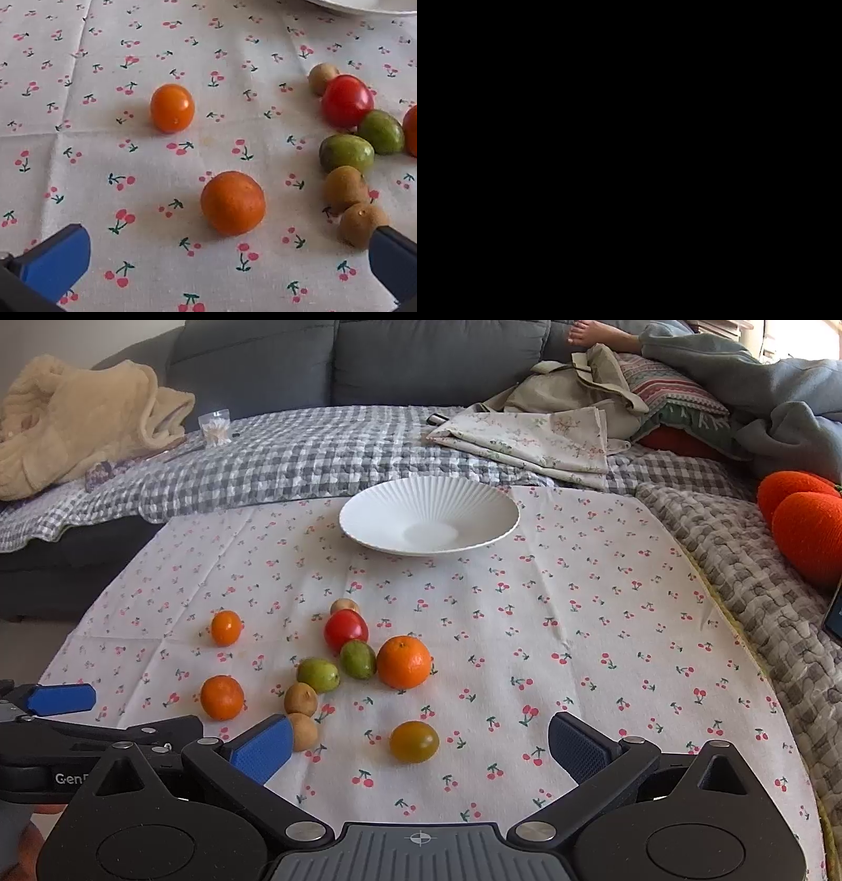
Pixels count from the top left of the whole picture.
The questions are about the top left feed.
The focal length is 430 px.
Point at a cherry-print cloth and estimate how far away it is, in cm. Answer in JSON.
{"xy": [17, 99], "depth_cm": 31.8}
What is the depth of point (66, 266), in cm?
11.9
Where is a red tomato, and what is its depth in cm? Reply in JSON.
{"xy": [346, 100], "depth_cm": 29.2}
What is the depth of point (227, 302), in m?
0.212
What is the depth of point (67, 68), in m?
0.349
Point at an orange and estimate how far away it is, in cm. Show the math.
Location: (233, 203)
Edges: (215, 176), (251, 230)
Apparent size = √((251 − 215)² + (230 − 176)²) = 65 px
Actual size ≈ 3.6 cm
Distance = focal length × actual size / apparent size = 430 × 3.6 / 65 = 23.8 cm
